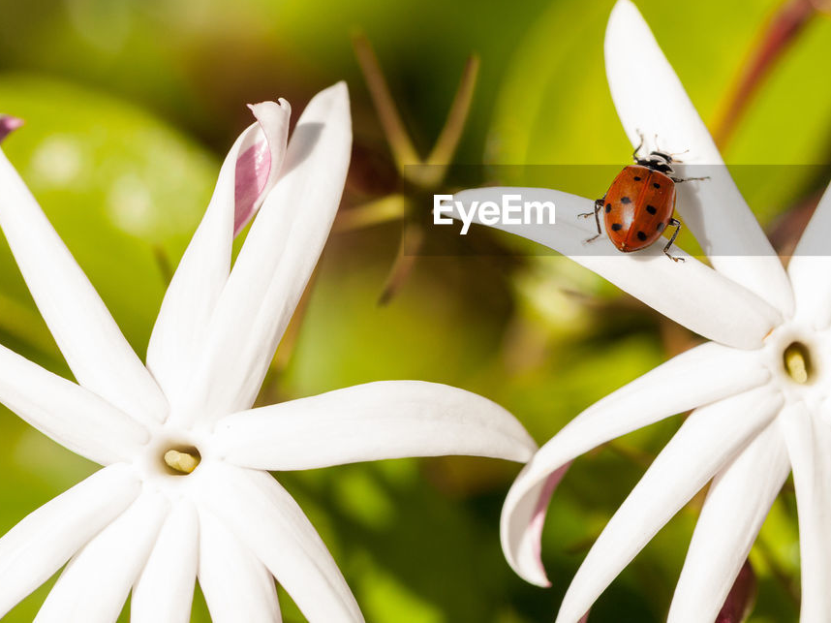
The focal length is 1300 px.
measured depth of the red shell with black spot at x=637, y=207: 6.8 centimeters.
distance from camera to the white petal at x=272, y=262: 7.0 centimeters.
distance between the thin stem at x=762, y=60 and the red shell with black spot at x=637, y=207: 2.9 centimeters.
the thin stem at x=762, y=60 depth (from camera): 9.4 centimeters.
spatial distance the white petal at x=272, y=262 to pixel x=405, y=332: 4.1 centimeters.
pixel x=630, y=68 camera distance: 7.3 centimeters.
pixel x=628, y=352 → pixel x=630, y=68 length: 3.5 centimeters.
